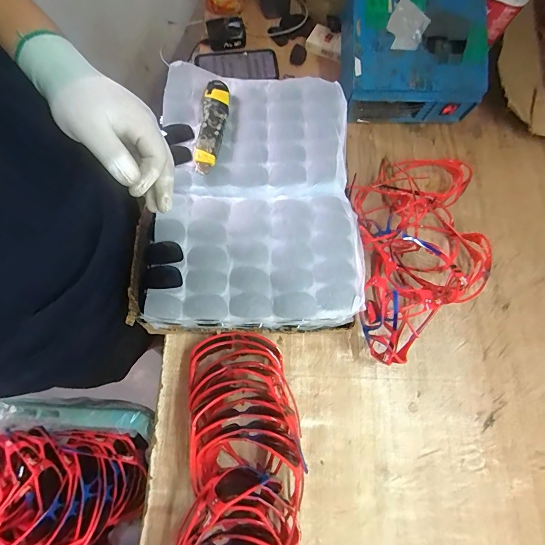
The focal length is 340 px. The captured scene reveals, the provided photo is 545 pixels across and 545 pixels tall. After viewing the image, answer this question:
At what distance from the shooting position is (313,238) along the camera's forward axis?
46.5 cm

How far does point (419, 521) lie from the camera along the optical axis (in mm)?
473

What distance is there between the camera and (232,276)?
456 mm

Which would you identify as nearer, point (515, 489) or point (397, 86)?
point (515, 489)

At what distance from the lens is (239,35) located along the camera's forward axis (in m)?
0.687

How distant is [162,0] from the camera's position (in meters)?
0.793

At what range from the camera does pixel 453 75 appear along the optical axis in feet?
1.866

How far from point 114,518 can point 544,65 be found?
105.1 centimetres

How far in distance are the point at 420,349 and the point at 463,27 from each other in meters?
0.557

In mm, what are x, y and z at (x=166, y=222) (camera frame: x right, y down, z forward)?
(-148, -70, 469)

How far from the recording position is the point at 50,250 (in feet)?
0.985

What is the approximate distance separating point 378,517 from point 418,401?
16.3 cm

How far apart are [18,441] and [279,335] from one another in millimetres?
428

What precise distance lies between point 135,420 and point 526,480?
0.565 metres

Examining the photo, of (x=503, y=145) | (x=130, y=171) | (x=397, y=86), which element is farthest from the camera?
(x=503, y=145)

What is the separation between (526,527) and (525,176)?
1.800ft

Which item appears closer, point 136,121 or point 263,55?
point 136,121

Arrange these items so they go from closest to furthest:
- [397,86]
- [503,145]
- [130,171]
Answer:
[130,171] → [397,86] → [503,145]

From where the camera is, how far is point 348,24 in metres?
0.601

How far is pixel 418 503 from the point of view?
1.570 feet

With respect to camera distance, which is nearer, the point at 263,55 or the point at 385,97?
the point at 385,97

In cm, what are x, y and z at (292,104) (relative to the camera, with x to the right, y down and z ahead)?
(3.0, -26.1, 52.1)

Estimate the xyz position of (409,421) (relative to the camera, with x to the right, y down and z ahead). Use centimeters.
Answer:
(19.8, 21.5, 50.8)
